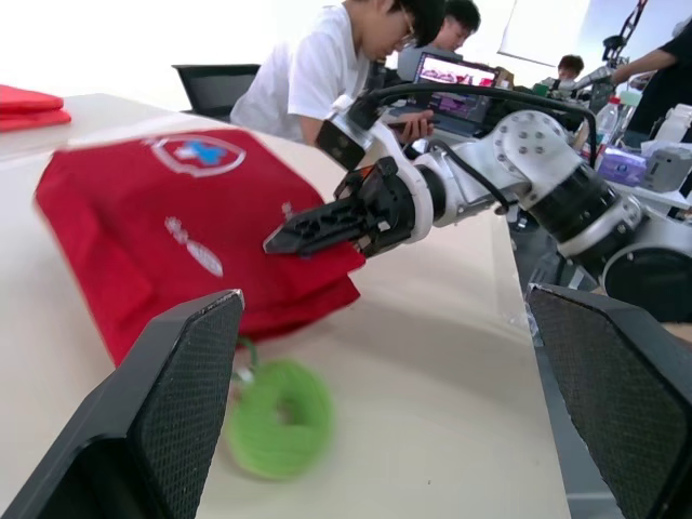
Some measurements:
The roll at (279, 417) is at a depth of 24.2 centimeters.
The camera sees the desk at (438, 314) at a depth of 36.8 centimeters.
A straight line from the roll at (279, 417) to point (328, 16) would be 97.2 centimeters long.
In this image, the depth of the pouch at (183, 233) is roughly 28.4 centimeters.
